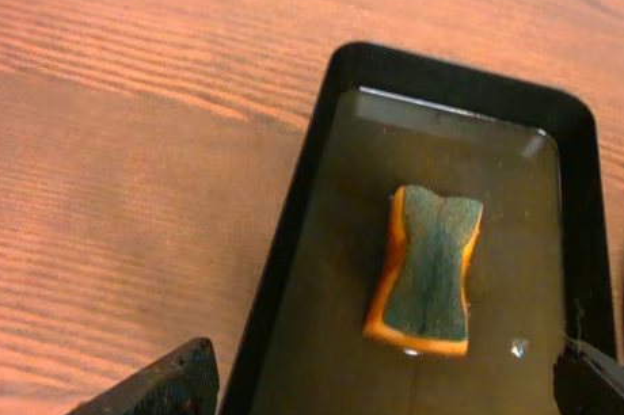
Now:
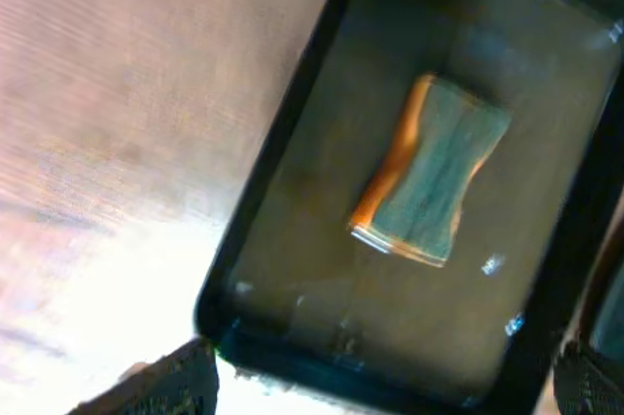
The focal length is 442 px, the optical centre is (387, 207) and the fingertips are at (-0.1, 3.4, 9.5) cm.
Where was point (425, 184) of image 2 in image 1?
[424, 274]
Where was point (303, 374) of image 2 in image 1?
out of view
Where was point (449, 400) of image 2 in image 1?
out of view
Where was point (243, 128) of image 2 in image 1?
[247, 267]
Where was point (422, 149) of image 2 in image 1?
[412, 243]
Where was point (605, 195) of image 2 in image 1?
[594, 251]
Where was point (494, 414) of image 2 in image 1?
out of view
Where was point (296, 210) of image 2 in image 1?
[309, 333]
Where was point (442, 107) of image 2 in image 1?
[419, 204]
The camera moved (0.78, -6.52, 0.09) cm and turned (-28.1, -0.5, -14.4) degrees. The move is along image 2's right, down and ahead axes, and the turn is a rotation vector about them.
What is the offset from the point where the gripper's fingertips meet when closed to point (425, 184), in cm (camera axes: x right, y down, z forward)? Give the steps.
In image 1: (424, 274)
Lens distortion: small
Without the rotation = (424, 274) rotated by (28.1, 0.5, 14.4) degrees = (439, 61)
Disparity in y = 61 − 184 = -123 px
Pixels from centre = 61 − 207 = -146 px
Depth = (focal length × move down − pixels from centre × move ahead) ÷ disparity = (442 × (-6.52) − (-146) × 0.09) ÷ (-123) = (-2881.84 − (-13.14)) ÷ (-123) = -2868.7 ÷ (-123) = 23.3 cm
Right of the camera = (x − centre x) × depth ÷ focal length = (425 − 387) × 23.3 ÷ 442 = 2.0 cm
Down from the camera = (y − centre y) × depth ÷ focal length = (184 − 207) × 23.3 ÷ 442 = -1.2 cm
Offset = (right, down, depth) − fingertips = (2.0, -1.2, 23.3) − (-0.1, 3.4, 9.5) = (2.1, -4.6, 13.8) cm
Is that point where the fingertips would close? no
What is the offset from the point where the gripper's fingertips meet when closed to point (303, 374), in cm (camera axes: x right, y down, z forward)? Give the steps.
In image 1: out of view, so can't triangulate
Estimated depth ≈ 23.2 cm
Right of the camera ≈ -4.5 cm
Down from the camera ≈ 8.9 cm
Offset = (right, down, depth) − fingertips = (-4.5, 8.9, 23.2) − (-0.1, 3.4, 9.5) = (-4.4, 5.5, 13.7) cm
Is that point where the fingertips would close? no
